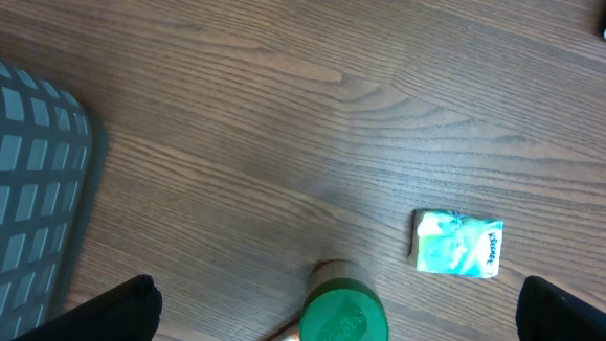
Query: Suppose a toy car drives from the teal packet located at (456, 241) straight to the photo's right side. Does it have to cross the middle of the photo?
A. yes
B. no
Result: B
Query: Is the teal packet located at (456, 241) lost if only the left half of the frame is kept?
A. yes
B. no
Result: A
